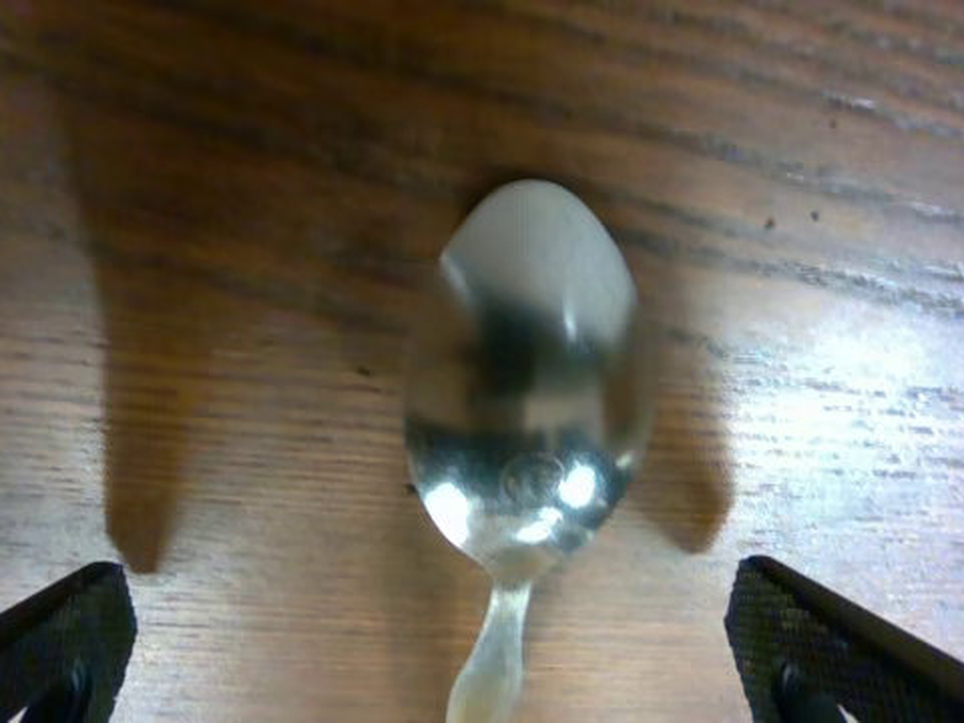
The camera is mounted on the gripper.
Would you say the spoon @ (525, 390) is less than 26 mm from the gripper's fingertips? Answer yes or no. -> no
